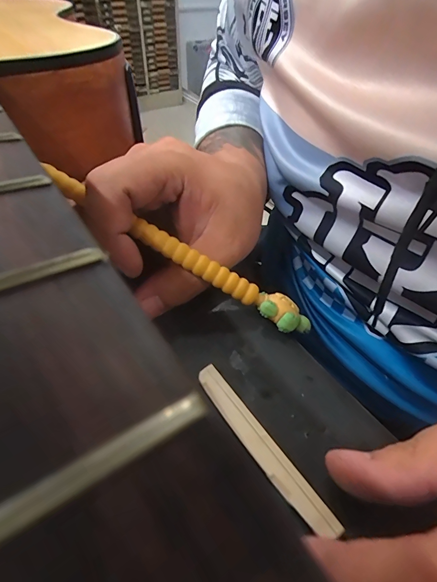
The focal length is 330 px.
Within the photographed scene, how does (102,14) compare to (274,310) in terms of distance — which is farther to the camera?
(102,14)

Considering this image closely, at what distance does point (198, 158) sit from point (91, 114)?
0.210 feet

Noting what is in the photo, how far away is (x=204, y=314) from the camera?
0.558 feet

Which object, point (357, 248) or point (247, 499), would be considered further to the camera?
point (357, 248)

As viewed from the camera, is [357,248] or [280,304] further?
[357,248]

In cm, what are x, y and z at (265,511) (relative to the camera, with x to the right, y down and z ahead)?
(1.9, 8.8, 13.1)

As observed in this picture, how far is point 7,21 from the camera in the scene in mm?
284

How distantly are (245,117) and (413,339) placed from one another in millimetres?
209

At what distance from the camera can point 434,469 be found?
0.10 m

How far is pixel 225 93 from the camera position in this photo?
0.29 m

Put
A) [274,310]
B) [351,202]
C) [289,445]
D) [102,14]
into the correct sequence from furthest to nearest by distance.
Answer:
[102,14] → [351,202] → [274,310] → [289,445]

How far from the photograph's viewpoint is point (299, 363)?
0.15 m

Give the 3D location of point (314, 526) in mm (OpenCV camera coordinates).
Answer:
(32, 77, 108)

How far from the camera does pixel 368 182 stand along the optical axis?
0.17 meters

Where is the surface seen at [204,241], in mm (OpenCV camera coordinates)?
(-7, -26, 172)

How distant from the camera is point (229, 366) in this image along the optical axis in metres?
0.15

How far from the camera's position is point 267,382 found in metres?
0.15

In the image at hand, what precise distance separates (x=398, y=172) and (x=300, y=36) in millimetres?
91

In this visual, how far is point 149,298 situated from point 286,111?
0.14 m

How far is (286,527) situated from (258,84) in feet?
1.06

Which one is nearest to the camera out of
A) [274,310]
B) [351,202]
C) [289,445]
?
[289,445]

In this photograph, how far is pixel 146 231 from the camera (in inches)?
6.02

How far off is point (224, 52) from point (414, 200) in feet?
0.80
